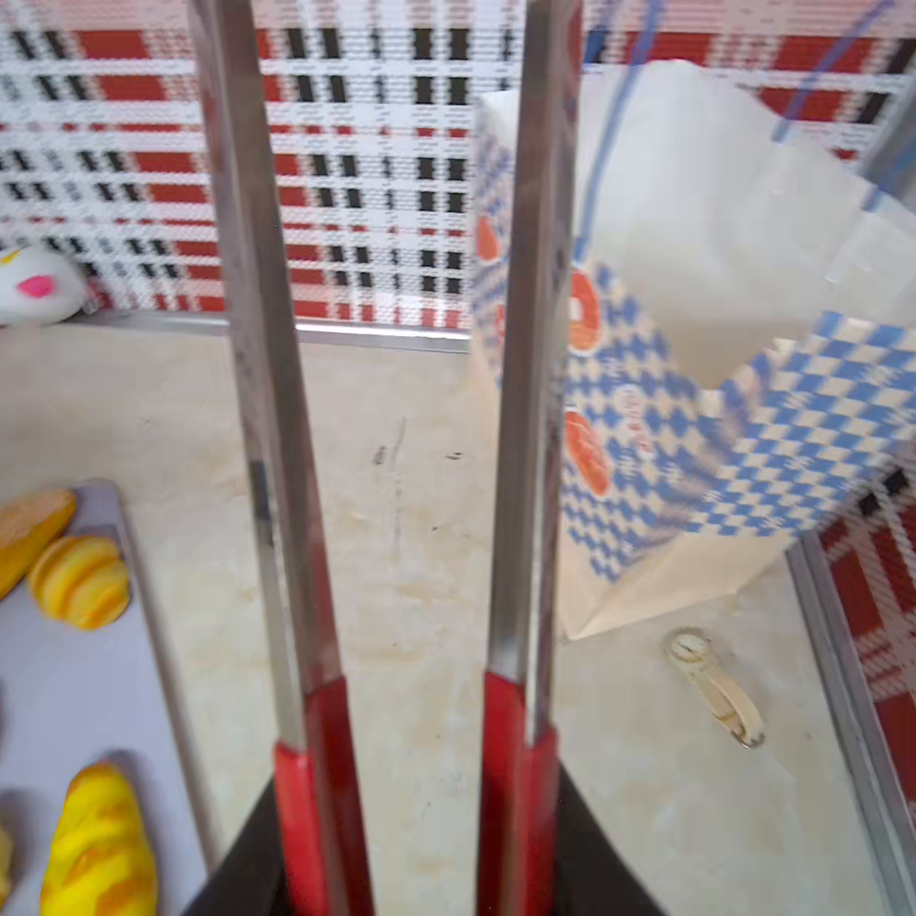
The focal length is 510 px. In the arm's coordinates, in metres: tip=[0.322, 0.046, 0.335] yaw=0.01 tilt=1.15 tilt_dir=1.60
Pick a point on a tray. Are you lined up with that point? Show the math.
Tray: at (72, 685)
Where the gripper would land if it went straight down: (430, 852)
Gap right in the image ≈ -0.284 m
Gap up in the image ≈ 0.104 m
Image right, in the arm's axes = (cos(yaw), sin(yaw)) = (cos(0.01), sin(0.01)) = (1.000, 0.010)
Image up, in the arm's axes = (-sin(yaw), cos(yaw)) = (-0.010, 1.000)
Move = gap right × image right + gap up × image up = -0.284 × (1.000, 0.010) + 0.104 × (-0.010, 1.000) = (-0.285, 0.101) m
Goal = tip + move = (0.322, 0.046) + (-0.285, 0.101) = (0.037, 0.147) m
Length of the move = √((-0.285)² + 0.101²) = 0.302 m
Lined up (within 0.02 m)? 0.302 ≥ 0.02, so no
